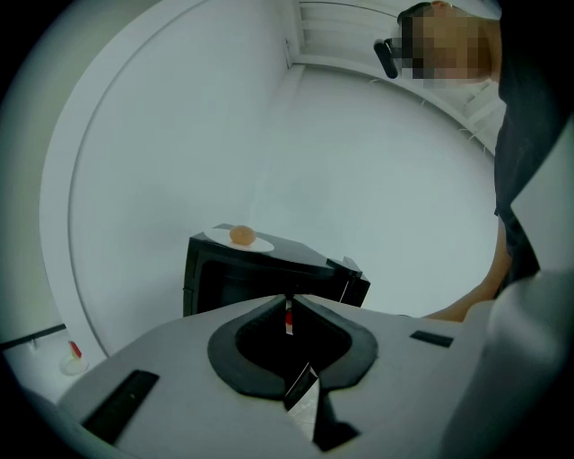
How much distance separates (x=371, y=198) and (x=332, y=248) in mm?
484

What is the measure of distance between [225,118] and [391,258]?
1.469 meters

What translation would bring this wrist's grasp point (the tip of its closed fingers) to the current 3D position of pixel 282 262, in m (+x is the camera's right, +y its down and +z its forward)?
(-0.022, 0.016, 0.165)

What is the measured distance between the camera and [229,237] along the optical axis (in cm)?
29.4

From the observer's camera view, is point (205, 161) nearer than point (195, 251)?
No

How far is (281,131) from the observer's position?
98.8 centimetres

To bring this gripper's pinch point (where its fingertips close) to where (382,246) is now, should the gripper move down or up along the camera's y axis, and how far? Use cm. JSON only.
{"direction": "down", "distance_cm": 8.5}

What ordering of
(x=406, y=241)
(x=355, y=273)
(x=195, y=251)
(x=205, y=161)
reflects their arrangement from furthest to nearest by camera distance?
(x=406, y=241)
(x=205, y=161)
(x=355, y=273)
(x=195, y=251)

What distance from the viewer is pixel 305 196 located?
0.975 metres

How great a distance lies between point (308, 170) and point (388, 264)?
95.6 cm

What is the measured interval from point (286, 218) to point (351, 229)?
1.583 ft

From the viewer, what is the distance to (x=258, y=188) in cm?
101.7

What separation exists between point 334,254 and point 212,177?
941mm

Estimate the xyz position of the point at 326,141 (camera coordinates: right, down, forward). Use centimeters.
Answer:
(29.5, -69.7, 94.5)

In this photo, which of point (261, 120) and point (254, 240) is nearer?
point (254, 240)

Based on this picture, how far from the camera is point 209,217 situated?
2.408 feet

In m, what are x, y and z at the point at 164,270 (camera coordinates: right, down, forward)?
(-0.592, 0.199, 0.497)

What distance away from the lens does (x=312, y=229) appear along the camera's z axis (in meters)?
0.973

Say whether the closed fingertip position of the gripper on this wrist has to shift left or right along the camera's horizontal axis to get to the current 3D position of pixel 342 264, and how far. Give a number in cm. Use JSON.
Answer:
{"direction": "right", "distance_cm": 12.6}

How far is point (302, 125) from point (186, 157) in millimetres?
927

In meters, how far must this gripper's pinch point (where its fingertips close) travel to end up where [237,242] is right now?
0.204

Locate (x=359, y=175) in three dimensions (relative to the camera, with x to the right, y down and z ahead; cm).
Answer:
(53.2, -40.6, 91.8)

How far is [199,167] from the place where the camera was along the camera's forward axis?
571 mm

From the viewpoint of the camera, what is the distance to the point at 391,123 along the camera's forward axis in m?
0.859

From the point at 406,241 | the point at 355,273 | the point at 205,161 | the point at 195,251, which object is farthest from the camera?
the point at 406,241

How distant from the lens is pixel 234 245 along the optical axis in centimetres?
26.2

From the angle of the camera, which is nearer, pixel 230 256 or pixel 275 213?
pixel 230 256
